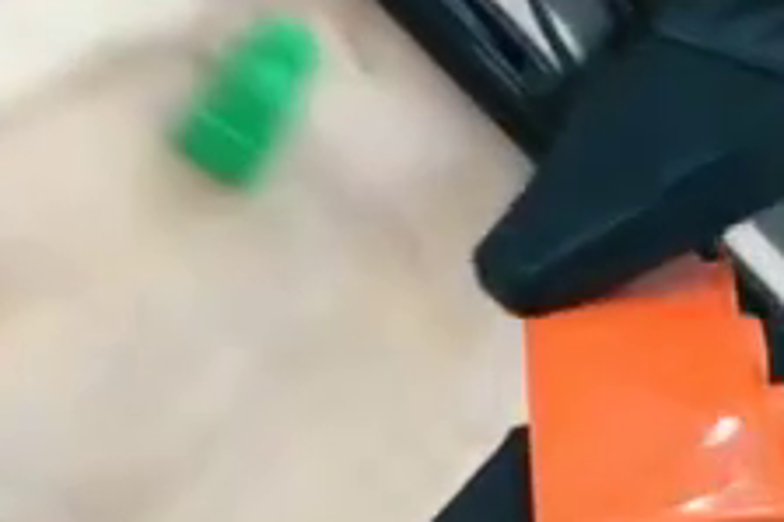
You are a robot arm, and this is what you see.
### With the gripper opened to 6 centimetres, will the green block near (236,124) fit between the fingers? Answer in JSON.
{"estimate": true}

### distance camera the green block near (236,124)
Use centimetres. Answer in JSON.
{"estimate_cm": 38.7}

